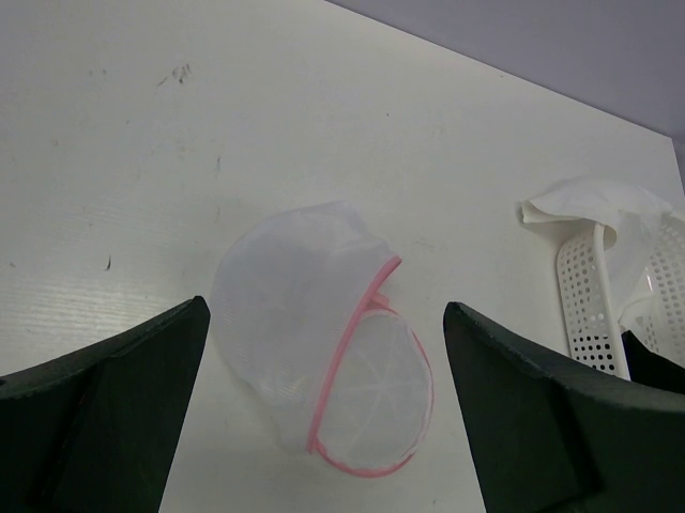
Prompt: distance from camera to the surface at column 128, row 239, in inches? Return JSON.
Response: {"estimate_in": 14.8}

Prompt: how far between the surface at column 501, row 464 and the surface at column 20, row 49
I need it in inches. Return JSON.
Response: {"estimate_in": 19.7}

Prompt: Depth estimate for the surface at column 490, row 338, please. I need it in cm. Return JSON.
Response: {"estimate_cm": 10.7}

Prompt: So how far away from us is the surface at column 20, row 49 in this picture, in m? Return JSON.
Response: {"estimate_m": 0.382}

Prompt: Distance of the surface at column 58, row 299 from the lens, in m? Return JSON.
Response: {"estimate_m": 0.344}

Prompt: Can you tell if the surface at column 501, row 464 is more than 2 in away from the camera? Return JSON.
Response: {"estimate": true}

